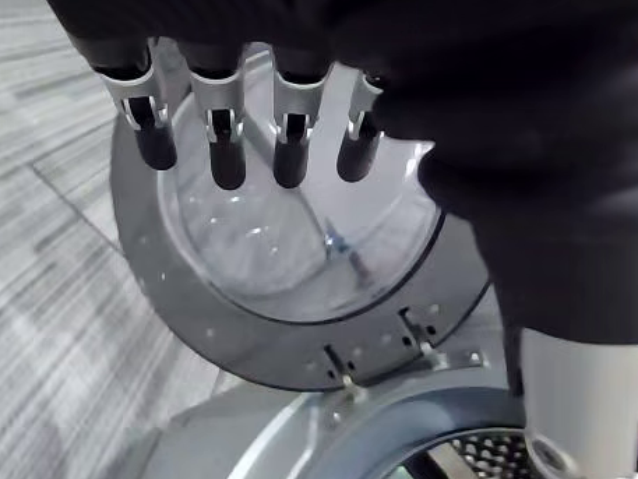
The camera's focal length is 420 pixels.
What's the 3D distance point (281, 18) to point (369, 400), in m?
0.344

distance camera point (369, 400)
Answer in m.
0.359

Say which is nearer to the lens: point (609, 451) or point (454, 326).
point (609, 451)

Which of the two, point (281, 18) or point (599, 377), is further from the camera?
point (599, 377)

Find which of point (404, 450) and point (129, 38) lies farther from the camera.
point (404, 450)

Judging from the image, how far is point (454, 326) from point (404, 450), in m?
0.123

